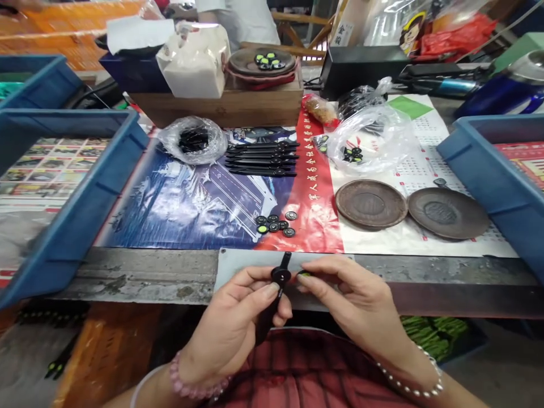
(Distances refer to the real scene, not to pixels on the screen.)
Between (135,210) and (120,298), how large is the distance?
180 millimetres

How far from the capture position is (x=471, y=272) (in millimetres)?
271

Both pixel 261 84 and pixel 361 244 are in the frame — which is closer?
pixel 361 244

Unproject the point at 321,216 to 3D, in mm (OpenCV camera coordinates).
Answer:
(85, 27, 309)

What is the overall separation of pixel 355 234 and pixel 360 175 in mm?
156

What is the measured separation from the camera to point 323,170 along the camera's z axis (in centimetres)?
36.4

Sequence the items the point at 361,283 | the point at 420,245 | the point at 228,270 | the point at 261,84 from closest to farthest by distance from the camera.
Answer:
the point at 361,283 → the point at 228,270 → the point at 420,245 → the point at 261,84

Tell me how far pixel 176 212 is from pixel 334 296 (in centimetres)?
28.8

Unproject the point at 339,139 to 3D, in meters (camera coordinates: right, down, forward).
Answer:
(0.114, -0.145, 0.305)

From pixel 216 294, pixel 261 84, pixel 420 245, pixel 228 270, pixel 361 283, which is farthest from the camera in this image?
pixel 261 84

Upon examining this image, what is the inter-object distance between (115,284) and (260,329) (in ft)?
0.76

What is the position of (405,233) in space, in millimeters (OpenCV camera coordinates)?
(216, 63, 295)

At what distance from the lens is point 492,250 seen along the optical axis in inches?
11.16

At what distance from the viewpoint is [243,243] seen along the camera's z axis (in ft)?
0.93

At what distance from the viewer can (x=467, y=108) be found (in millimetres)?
408

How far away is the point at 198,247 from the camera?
0.928 ft

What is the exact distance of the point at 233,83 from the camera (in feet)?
1.14

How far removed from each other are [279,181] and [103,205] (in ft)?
1.03

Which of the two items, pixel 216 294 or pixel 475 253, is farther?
pixel 475 253

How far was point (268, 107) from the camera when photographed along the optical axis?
0.37 m

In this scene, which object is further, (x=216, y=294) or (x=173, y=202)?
(x=173, y=202)

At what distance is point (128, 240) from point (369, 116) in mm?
483

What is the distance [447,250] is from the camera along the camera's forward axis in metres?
0.28
